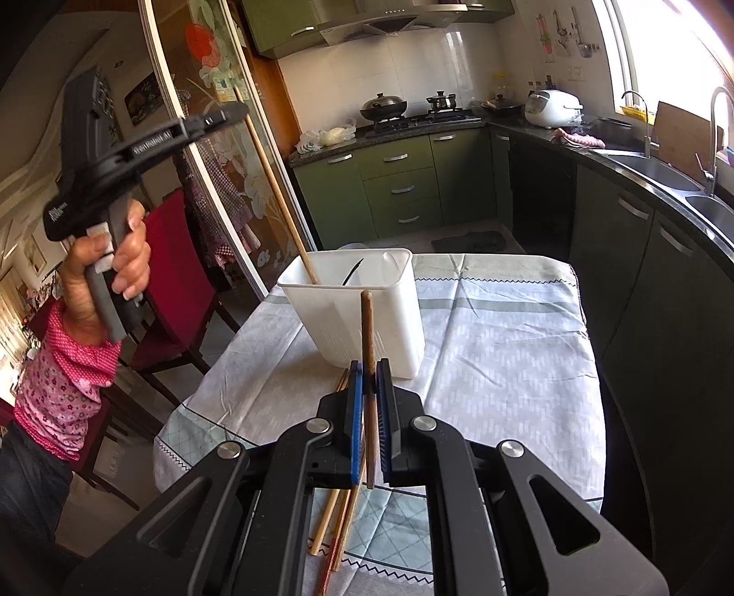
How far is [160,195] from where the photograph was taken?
84.14 inches

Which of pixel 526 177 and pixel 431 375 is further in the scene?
pixel 526 177

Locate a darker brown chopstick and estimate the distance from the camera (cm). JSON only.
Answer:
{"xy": [369, 381], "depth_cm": 11.6}

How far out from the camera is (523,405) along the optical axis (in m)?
0.27

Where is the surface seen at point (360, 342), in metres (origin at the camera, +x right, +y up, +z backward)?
(-0.005, -0.045, -0.319)

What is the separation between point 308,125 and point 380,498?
228.7cm

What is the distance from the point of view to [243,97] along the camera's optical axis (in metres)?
1.10

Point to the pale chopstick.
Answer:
(275, 186)

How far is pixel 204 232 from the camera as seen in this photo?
120.4cm

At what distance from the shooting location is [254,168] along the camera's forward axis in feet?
3.86

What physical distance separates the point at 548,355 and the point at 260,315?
504 mm

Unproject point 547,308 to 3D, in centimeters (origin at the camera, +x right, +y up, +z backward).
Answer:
(27.2, -0.9, -36.0)

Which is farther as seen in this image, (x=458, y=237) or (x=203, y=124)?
(x=458, y=237)

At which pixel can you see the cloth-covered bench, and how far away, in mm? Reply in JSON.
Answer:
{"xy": [500, 362], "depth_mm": 321}

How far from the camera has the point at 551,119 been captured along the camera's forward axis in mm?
933

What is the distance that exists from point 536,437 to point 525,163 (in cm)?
131.8

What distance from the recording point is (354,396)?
9.5 cm

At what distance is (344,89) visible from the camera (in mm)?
1658

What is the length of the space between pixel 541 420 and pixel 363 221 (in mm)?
1742

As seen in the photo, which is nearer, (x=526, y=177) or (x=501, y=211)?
(x=526, y=177)
